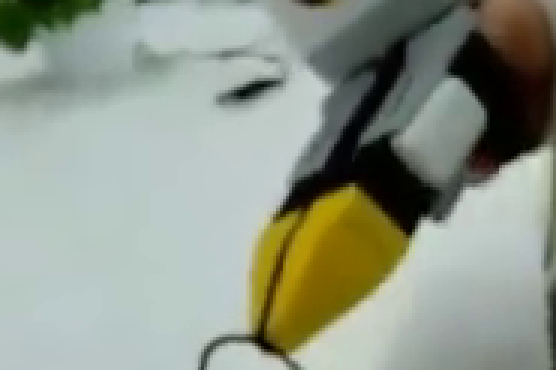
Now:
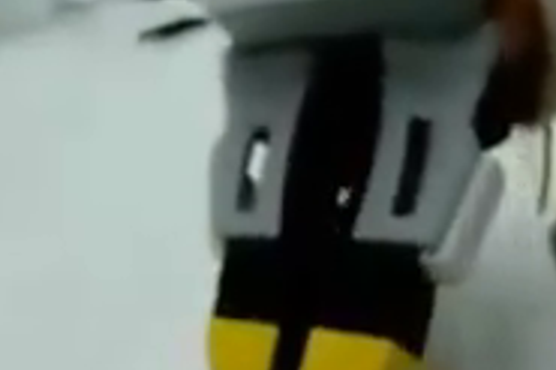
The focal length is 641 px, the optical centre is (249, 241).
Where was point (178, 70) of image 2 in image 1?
[254, 128]
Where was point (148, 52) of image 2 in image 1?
[226, 112]
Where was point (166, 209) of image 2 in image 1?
[243, 264]
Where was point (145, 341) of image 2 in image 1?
[227, 367]
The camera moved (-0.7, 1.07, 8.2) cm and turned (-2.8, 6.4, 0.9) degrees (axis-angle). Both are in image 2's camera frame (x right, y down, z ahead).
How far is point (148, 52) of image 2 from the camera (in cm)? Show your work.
Match in image 1: (226, 112)
Lens distortion: too large to triangulate
Depth ≈ 60.4 cm
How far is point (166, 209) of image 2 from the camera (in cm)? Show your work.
Match in image 1: (243, 264)
Lens distortion: small
Without the rotation = (243, 264) rotated by (2.8, -6.4, -0.9) degrees = (171, 233)
Disparity in y = 233 - 209 = 24 px
Pixels from centre = 233 - 241 = -8 px
Depth = (focal length · move down - pixels from centre · move ahead) / disparity = (641 · 1.07 - (-8) · 8.2) / 24 = (685.87 - (-65.6)) / 24 = 751.47 / 24 = 31.3 cm
